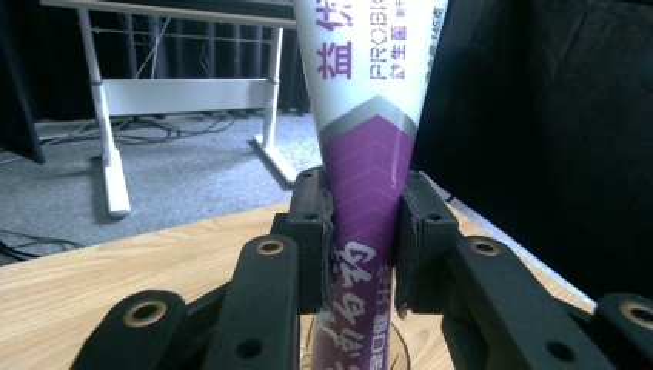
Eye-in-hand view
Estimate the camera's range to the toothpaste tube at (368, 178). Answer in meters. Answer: 0.09 meters
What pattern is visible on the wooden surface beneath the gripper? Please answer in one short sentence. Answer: The surface displays a light brown wood grain pattern.
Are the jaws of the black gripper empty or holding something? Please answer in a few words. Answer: Holding something
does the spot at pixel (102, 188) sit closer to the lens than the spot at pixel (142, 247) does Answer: no
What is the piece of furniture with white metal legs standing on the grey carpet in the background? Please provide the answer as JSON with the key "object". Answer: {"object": "table"}
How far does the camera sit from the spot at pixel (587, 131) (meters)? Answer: 1.02 meters
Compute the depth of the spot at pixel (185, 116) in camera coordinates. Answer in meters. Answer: 2.07 meters
